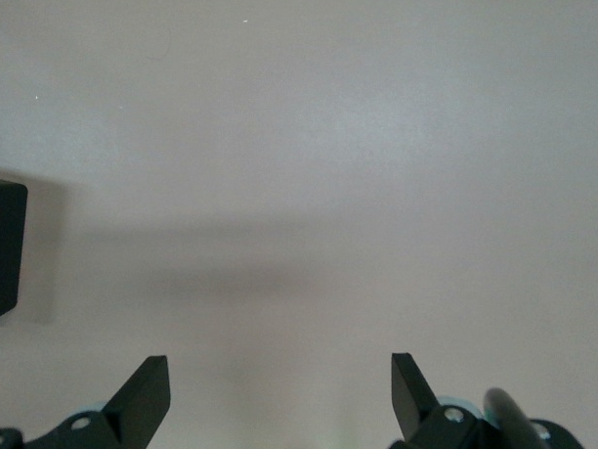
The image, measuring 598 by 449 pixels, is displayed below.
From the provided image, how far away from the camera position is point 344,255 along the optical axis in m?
0.628

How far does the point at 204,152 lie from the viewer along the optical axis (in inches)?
24.20

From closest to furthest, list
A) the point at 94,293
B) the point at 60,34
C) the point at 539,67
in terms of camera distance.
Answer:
the point at 539,67, the point at 60,34, the point at 94,293

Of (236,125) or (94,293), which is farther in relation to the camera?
(94,293)

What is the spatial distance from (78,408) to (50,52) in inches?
24.71

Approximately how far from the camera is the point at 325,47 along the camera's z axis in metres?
0.576

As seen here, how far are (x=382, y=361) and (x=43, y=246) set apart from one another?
62.3 cm

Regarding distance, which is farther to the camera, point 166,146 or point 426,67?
point 166,146

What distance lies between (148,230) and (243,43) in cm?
34.2

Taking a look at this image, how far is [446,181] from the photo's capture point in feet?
1.961

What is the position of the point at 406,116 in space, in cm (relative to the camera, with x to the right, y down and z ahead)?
(16.9, -16.8, 58.5)

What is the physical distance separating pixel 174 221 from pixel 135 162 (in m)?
0.115

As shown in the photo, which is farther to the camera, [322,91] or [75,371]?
[75,371]

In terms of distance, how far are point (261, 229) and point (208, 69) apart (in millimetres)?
266

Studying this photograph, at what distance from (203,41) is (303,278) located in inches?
16.13

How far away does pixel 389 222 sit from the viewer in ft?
2.015

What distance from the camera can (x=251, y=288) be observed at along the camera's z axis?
0.648 m

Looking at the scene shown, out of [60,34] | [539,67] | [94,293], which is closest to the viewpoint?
[539,67]

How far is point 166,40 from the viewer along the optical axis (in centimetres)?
59.0

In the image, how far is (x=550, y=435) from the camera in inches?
3.59

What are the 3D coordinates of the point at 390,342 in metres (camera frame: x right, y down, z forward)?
(0.157, 0.204, 0.648)

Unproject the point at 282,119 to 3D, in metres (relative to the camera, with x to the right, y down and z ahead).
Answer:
(-0.025, -0.166, 0.598)

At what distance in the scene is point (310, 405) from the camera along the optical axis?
26.67 inches
